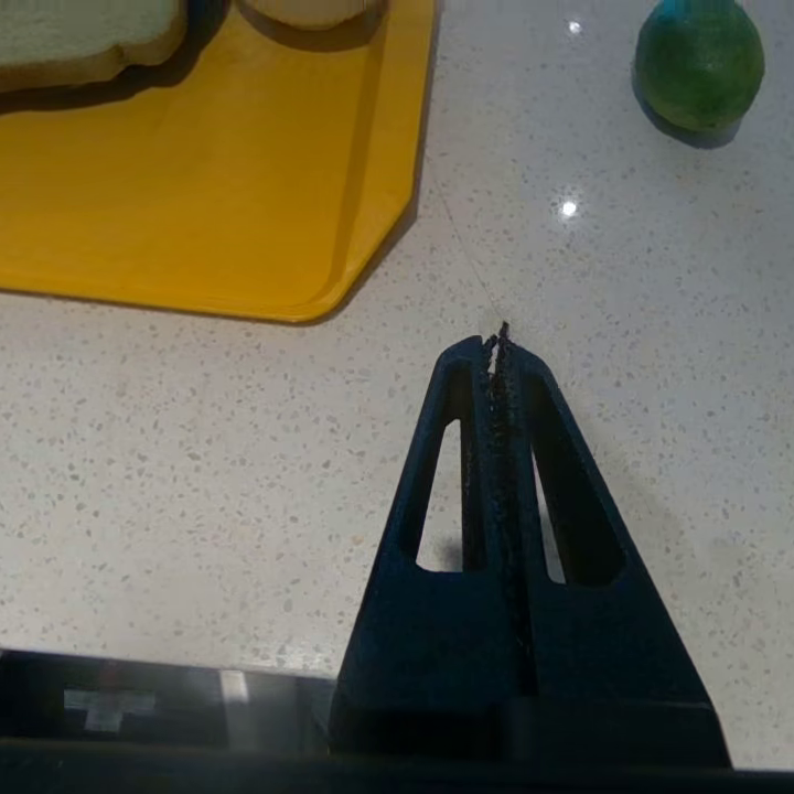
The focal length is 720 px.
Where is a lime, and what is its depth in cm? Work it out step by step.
Position in the image: (698, 62)
Edges: (634, 66), (763, 66)
Apparent size = 763 − 634 = 129 px
Real size ≈ 6.8 cm
Depth = focal length × real size ÷ apparent size = 720 × 6.8 ÷ 129 = 38.0 cm
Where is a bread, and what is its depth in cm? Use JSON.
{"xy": [2, 45], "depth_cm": 36.7}
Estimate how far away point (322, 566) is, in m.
0.33
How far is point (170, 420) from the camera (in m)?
0.34
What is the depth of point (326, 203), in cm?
39.2
